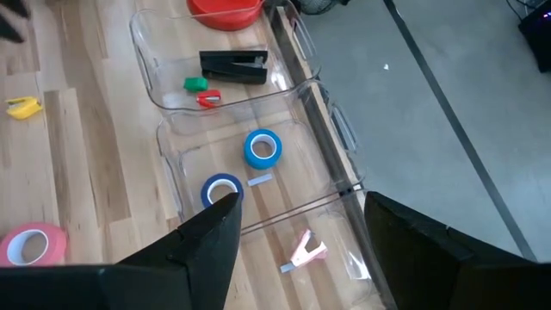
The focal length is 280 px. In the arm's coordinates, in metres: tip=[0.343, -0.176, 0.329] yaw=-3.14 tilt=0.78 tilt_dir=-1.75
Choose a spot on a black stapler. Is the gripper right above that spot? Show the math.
Black stapler: pixel (232, 64)
Going straight down, the gripper lands at: (248, 255)
Offset right in the picture ≈ -0.046 m
Offset up in the picture ≈ 0.311 m
Picture right, in the arm's axes = (cos(yaw), sin(yaw)) = (cos(-3.14), sin(-3.14)) = (-1.000, -0.002)
Picture up, in the arm's axes = (-sin(yaw), cos(yaw)) = (0.002, -1.000)
Move = offset right × picture right + offset up × picture up = -0.046 × (-1.000, -0.002) + 0.311 × (0.002, -1.000) = (0.047, -0.311) m
New position = tip + move = (0.343, -0.176) + (0.047, -0.311) = (0.390, -0.487) m
Distance to move = √(0.047² + (-0.311)²) = 0.315 m
Lined up (within 0.02 m)? 0.315 ≥ 0.02, so no
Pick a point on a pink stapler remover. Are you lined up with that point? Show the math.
Pink stapler remover: pixel (302, 256)
Going straight down, the gripper lands at: (248, 255)
Offset right in the picture ≈ 0.081 m
Offset up in the picture ≈ -0.001 m
Picture right, in the arm's axes = (cos(yaw), sin(yaw)) = (cos(-3.14), sin(-3.14)) = (-1.000, -0.002)
Picture up, in the arm's axes = (-sin(yaw), cos(yaw)) = (0.002, -1.000)
Move = offset right × picture right + offset up × picture up = 0.081 × (-1.000, -0.002) + (-0.001) × (0.002, -1.000) = (-0.081, 0.001) m
New position = tip + move = (0.343, -0.176) + (-0.081, 0.001) = (0.262, -0.175) m
Distance to move = √((-0.081)² + 0.001²) = 0.081 m
Lined up (within 0.02 m)? 0.081 ≥ 0.02, so no
